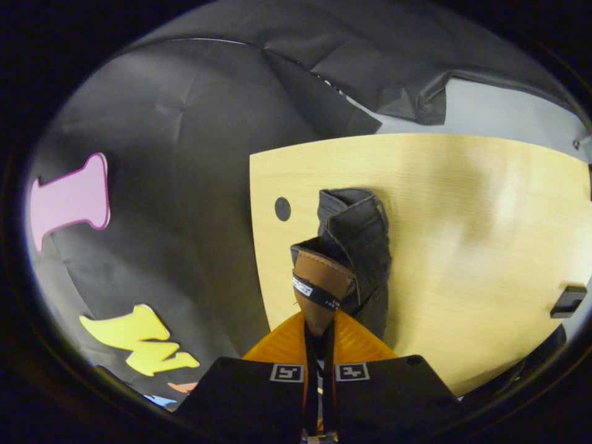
| the spot at pixel column 457, row 287 or the spot at pixel column 301, row 92 in front | the spot at pixel column 457, row 287 |
| lens-to-spot at pixel column 252, row 254 distance | 0.559 m |
| Euclidean the spot at pixel column 252, row 254–the spot at pixel column 457, row 287 | 0.506 m |
| Euclidean the spot at pixel column 272, row 182–the spot at pixel column 205, row 332 | 0.530 m |
